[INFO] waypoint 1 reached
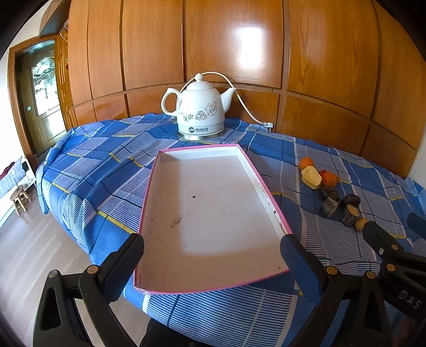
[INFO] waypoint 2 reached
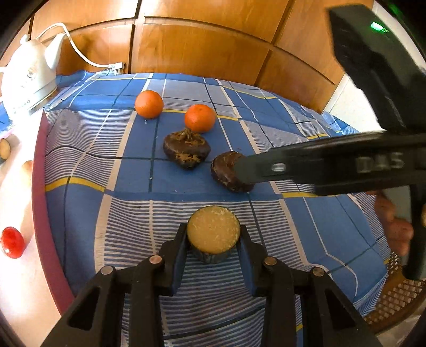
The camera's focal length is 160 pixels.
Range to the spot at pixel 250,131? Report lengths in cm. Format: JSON {"estimate_cm": 24.5}
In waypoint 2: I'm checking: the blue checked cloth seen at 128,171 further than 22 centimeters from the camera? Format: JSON {"estimate": false}
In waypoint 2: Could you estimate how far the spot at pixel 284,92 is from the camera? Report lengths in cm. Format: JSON {"estimate_cm": 47.4}
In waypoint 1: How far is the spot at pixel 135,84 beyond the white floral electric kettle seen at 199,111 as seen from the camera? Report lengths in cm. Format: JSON {"estimate_cm": 21.9}
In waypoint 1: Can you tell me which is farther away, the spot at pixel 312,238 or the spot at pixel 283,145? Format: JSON {"estimate": "spot at pixel 283,145"}
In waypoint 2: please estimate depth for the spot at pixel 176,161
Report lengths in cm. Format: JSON {"estimate_cm": 15.2}
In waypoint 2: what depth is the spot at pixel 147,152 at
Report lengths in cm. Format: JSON {"estimate_cm": 16.3}
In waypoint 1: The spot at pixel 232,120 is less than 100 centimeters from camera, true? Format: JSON {"estimate": true}
